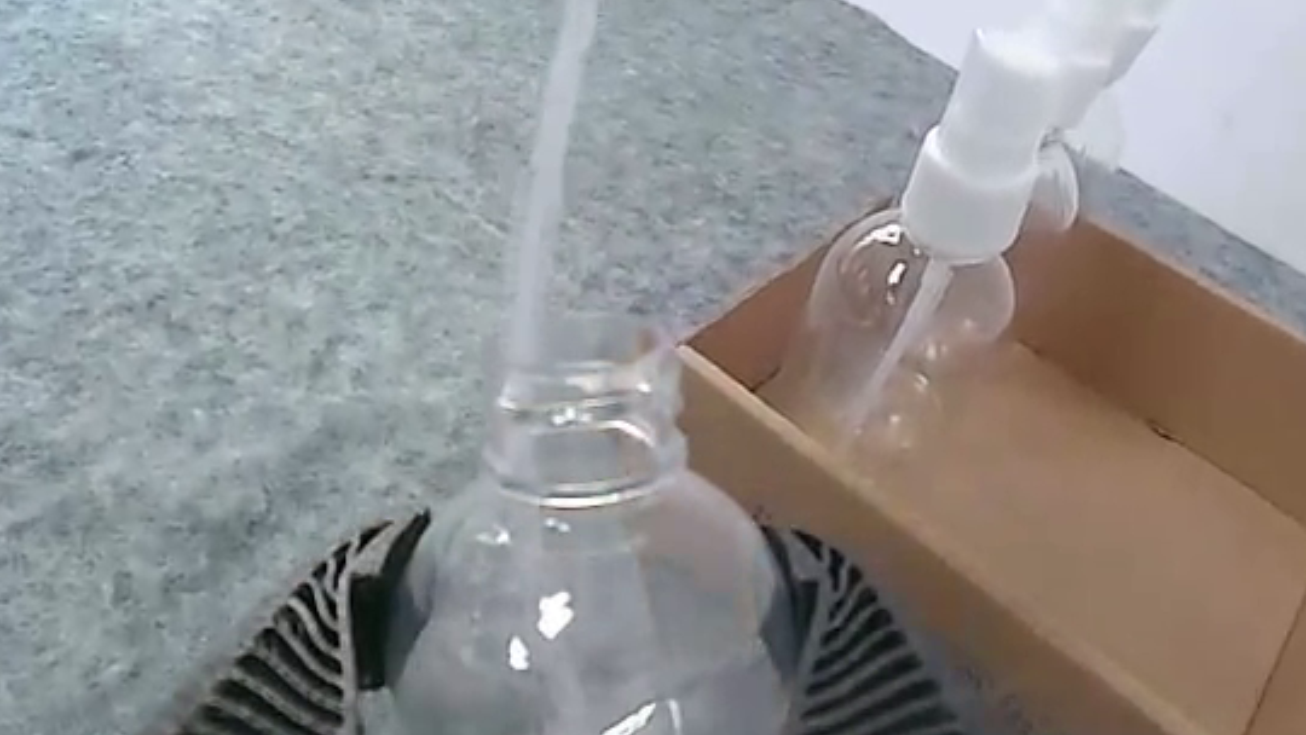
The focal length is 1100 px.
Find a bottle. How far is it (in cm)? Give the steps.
Location: (593, 634)
Edge pixels: (395, 609), (787, 609)
Size in the image = 787 - 395 = 392 px
Actual size ~ 4.1 cm
Distance = focal length * actual size / size in the image = 1100 * 4.1 / 392 = 11.5 cm
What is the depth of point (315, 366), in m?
0.298
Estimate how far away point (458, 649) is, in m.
0.115
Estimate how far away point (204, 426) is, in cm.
27.8
